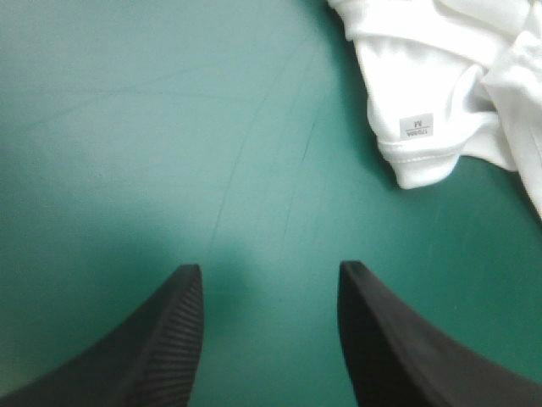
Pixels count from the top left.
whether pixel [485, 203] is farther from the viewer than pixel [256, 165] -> Yep
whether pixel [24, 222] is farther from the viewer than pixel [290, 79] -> Nope
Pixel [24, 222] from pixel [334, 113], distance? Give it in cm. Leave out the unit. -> 16.1
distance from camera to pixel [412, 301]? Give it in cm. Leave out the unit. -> 23.1
